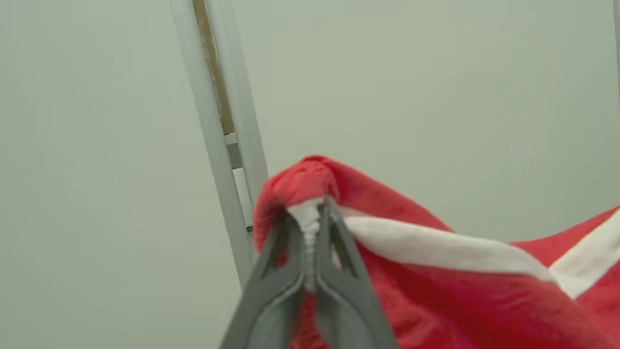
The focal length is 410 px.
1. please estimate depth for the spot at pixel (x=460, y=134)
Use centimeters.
approx. 81.5cm
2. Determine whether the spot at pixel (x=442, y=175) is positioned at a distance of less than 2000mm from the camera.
yes
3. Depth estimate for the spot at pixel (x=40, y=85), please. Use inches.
approx. 20.8in
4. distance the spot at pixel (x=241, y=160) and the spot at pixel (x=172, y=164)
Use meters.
approx. 0.107m
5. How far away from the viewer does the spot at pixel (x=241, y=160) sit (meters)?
approx. 0.652m
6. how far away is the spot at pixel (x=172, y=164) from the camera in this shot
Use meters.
approx. 0.610m
